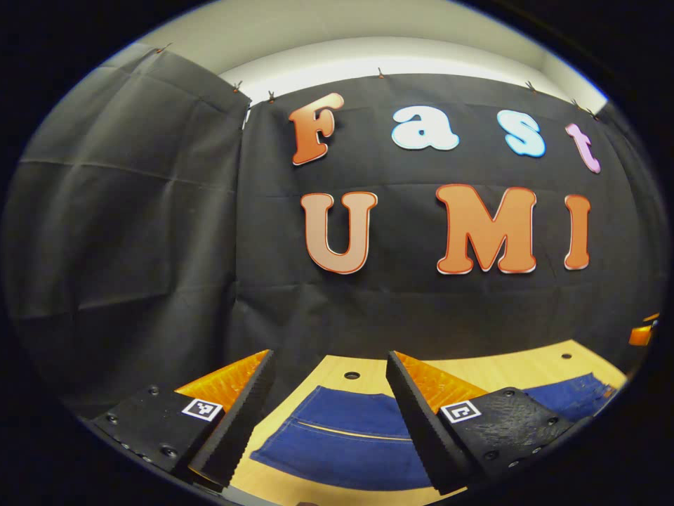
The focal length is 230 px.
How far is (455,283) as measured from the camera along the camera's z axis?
26.54 inches

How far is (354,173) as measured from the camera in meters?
0.763

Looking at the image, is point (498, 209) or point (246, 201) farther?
point (246, 201)

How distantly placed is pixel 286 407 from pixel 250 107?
148.7 cm

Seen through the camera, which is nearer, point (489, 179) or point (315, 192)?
point (489, 179)

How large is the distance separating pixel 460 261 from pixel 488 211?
0.210 meters

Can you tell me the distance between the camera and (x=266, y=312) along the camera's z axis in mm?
949

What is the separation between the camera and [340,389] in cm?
61.8

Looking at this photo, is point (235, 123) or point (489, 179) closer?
point (489, 179)

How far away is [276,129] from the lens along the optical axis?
87.6cm

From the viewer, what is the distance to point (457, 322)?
686 mm

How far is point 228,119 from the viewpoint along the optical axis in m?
0.791

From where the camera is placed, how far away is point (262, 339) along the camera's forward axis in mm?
941

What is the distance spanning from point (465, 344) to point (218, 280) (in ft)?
3.400

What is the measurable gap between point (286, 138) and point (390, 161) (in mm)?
496

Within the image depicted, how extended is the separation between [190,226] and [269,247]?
1.138 feet

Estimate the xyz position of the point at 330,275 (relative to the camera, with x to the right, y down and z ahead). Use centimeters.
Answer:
(-2.6, 9.8, 86.6)

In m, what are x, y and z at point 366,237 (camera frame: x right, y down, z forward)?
(0.102, -0.062, 0.762)

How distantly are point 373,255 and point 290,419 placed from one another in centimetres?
65.3

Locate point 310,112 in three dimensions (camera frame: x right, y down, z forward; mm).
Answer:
(-110, -696, 799)

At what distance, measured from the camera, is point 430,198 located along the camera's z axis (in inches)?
26.51
